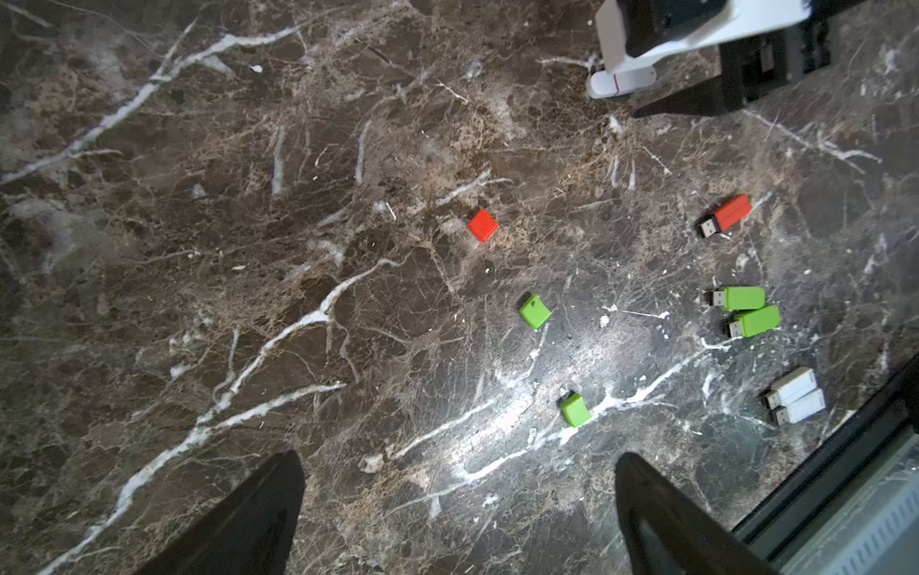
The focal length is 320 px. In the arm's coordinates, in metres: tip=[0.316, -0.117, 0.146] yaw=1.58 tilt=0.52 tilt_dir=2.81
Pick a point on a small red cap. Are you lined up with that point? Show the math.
Small red cap: at (483, 224)
Spot straight below the gripper: (419, 368)
Offset right in the picture ≈ 0.046 m
Offset up in the picture ≈ 0.096 m
Picture right, in the arm's axes = (cos(yaw), sin(yaw)) = (cos(1.58), sin(1.58)) = (-0.009, 1.000)
Picture up, in the arm's axes = (-sin(yaw), cos(yaw)) = (-1.000, -0.009)
Move = offset right × picture right + offset up × picture up = 0.046 × (-0.009, 1.000) + 0.096 × (-1.000, -0.009) = (-0.096, 0.045) m
Target = tip + move = (0.316, -0.117) + (-0.096, 0.045) = (0.220, -0.072) m
Length of the move = √((-0.096)² + 0.045²) = 0.106 m
Lined up (within 0.02 m)? 0.106 ≥ 0.02, so no
